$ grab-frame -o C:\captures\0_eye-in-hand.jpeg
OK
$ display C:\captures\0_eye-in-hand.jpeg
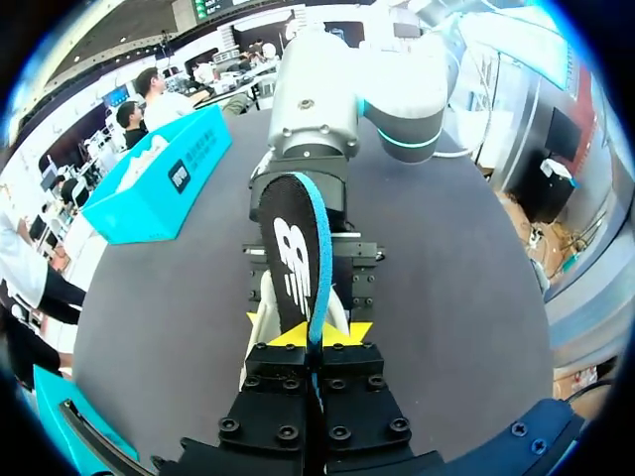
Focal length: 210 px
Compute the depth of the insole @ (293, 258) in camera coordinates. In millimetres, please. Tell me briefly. About 110 millimetres.
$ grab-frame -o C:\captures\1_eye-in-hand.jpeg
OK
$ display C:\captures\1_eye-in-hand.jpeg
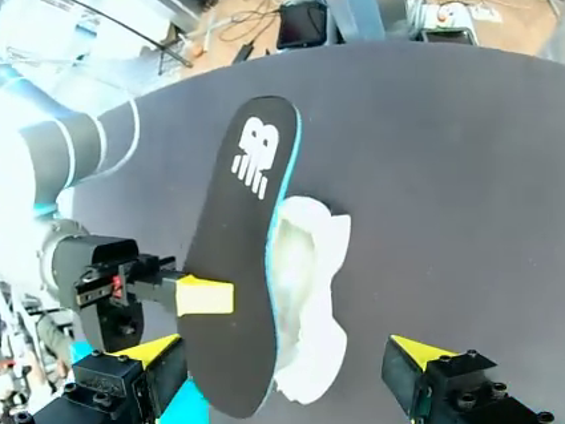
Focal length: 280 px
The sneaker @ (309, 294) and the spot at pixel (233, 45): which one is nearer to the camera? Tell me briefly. The sneaker @ (309, 294), it seems.
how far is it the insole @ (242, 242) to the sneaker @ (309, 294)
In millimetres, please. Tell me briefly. Around 138 millimetres, point to point.
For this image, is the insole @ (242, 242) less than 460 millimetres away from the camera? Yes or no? yes
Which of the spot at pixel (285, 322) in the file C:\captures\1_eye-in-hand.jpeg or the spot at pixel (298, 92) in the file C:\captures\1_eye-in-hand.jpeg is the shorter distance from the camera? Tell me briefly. The spot at pixel (285, 322) in the file C:\captures\1_eye-in-hand.jpeg is in front.
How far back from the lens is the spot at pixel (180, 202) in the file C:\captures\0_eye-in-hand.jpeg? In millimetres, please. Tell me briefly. Maybe 343 millimetres.
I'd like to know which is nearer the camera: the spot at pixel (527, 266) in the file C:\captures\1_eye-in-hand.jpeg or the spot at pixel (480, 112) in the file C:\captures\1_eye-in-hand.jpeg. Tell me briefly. The spot at pixel (527, 266) in the file C:\captures\1_eye-in-hand.jpeg sits closer.
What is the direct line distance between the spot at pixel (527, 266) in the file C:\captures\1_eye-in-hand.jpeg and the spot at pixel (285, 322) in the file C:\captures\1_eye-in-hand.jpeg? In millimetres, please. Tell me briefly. ~334 millimetres
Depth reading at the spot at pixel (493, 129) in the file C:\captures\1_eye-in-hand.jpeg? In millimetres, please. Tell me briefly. It's about 302 millimetres away.
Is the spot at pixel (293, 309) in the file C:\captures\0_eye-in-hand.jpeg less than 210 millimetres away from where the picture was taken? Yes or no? yes
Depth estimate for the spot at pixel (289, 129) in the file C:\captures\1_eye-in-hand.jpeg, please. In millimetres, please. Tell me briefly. I'd estimate 191 millimetres.
